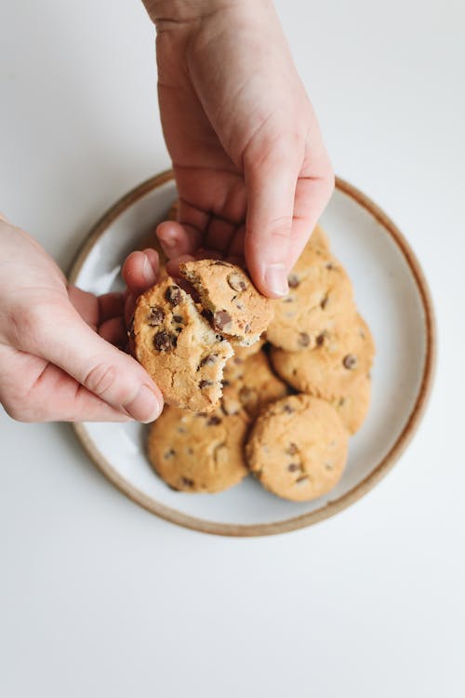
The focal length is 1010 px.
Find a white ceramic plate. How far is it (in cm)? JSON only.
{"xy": [391, 370], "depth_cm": 58.5}
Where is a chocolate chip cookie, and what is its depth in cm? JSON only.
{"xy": [179, 347], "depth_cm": 45.6}
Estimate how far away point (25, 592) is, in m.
0.59
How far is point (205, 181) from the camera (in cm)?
54.4
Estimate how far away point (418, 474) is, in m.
0.60
